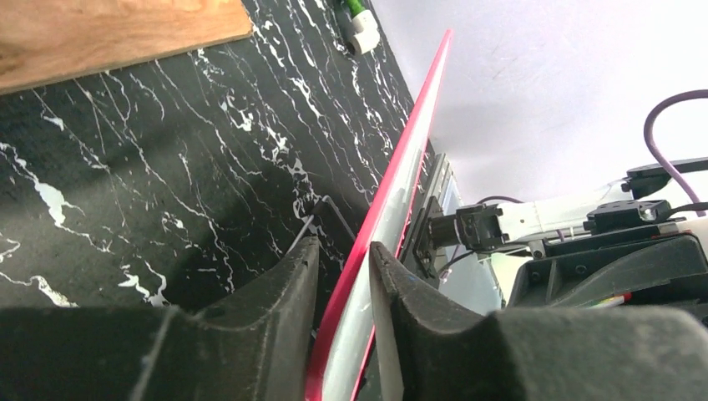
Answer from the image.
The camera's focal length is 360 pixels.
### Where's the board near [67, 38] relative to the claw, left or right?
left

